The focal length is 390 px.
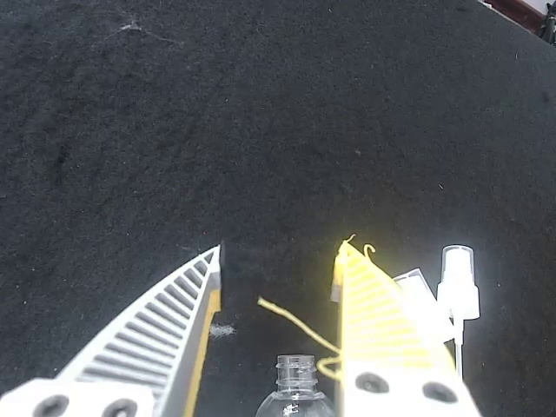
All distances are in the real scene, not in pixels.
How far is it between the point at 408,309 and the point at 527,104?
30.5cm

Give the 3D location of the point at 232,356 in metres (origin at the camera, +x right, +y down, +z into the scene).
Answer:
(-0.018, 0.079, 0.202)

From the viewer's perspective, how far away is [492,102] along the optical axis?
31.3cm

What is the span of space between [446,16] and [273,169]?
22.0cm

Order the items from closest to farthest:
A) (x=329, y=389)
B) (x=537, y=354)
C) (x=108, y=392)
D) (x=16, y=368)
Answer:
(x=108, y=392) < (x=16, y=368) < (x=329, y=389) < (x=537, y=354)

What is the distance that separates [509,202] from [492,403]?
13.6 centimetres

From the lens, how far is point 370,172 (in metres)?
0.261

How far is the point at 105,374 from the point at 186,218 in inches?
5.57

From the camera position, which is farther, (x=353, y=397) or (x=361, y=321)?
(x=361, y=321)

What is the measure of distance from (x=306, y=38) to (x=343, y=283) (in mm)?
219

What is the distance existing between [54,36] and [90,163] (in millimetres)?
85

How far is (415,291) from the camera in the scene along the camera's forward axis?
0.753 ft

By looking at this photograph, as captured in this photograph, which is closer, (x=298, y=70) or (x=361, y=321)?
(x=361, y=321)

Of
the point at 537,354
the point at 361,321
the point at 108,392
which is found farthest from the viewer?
the point at 537,354

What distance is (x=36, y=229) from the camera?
0.198 meters

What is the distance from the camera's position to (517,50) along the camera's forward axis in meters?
0.342

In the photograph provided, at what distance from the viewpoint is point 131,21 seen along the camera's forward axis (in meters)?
0.251

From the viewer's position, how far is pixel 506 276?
26.2 centimetres

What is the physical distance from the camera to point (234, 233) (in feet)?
0.734

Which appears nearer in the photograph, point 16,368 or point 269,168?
point 16,368

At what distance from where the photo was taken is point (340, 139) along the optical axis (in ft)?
0.865

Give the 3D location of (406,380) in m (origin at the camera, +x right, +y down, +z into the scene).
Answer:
(0.027, 0.034, 0.077)

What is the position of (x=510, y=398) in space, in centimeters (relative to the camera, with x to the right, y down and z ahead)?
(14.4, 11.6, 23.4)
